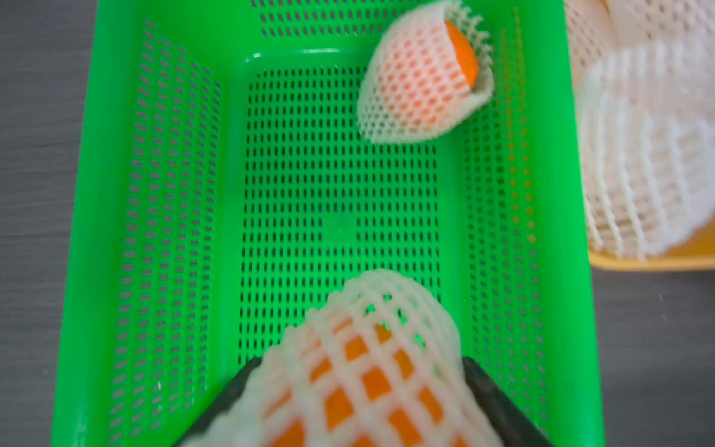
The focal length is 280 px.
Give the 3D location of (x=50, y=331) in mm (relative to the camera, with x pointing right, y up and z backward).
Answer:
(-262, -86, -235)

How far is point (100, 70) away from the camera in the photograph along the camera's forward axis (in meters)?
0.148

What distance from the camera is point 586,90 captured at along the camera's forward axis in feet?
0.451

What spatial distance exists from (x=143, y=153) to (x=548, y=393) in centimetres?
25.8

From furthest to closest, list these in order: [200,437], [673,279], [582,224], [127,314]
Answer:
[673,279] → [127,314] → [582,224] → [200,437]

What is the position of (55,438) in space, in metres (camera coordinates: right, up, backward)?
(-0.143, -0.095, -0.132)

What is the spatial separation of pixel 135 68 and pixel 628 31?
1.000ft

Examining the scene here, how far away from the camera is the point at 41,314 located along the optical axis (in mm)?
237

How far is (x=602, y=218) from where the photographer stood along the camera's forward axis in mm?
153

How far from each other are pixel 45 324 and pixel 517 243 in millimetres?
374

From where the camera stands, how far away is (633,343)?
22.4 centimetres

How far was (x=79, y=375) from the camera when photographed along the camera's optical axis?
0.448ft

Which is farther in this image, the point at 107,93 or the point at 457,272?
the point at 457,272

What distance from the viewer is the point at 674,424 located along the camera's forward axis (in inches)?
8.55

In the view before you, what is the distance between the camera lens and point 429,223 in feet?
0.764

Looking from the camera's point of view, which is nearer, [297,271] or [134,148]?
[134,148]

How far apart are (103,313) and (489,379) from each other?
0.184 m

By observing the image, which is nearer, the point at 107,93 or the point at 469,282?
the point at 107,93

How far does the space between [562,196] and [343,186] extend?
5.90 inches

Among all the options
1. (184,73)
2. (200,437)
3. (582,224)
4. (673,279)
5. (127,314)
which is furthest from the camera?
(673,279)

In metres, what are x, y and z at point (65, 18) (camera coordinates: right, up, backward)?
(-0.286, 0.188, -0.265)

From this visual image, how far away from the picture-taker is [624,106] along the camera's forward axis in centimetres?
12.8

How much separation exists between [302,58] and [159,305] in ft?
0.707
